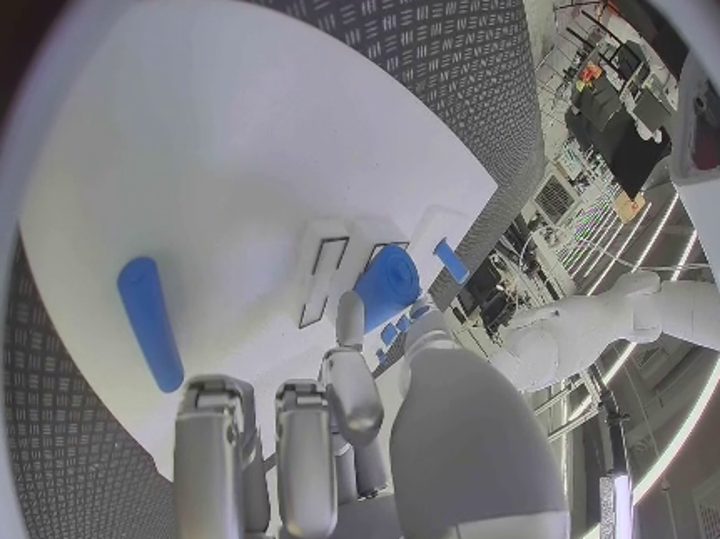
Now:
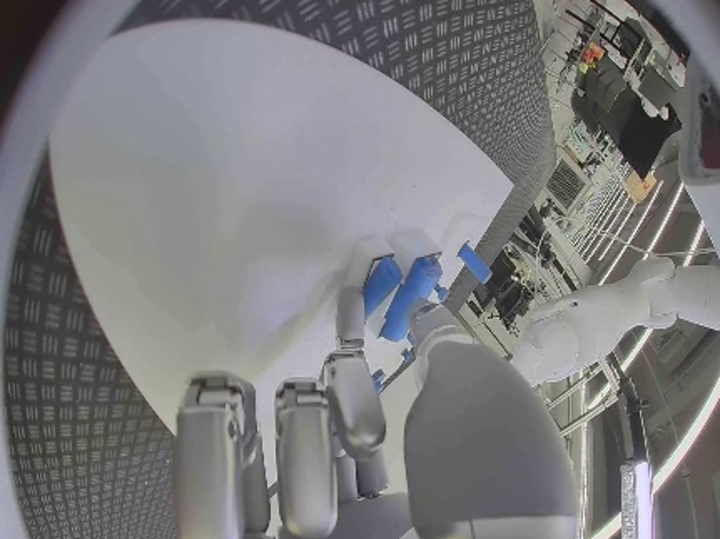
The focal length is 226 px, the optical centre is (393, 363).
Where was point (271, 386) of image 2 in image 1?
[231, 367]
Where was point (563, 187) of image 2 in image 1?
[553, 203]
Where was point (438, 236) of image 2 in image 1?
[410, 226]
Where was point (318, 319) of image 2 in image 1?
[279, 299]
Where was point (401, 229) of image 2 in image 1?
[371, 212]
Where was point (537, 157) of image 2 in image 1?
[523, 162]
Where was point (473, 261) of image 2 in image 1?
[452, 261]
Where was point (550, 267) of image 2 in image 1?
[535, 278]
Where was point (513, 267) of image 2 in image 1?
[499, 277]
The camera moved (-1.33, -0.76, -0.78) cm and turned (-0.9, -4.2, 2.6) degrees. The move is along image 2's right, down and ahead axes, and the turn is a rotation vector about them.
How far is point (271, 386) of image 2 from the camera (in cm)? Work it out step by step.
Same point in image 1: (231, 367)
Lens distortion: too large to triangulate
Depth ≈ 14.1 cm
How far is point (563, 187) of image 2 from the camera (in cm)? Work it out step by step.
Same point in image 1: (553, 203)
Lens distortion: too large to triangulate
Depth ≈ 165.1 cm
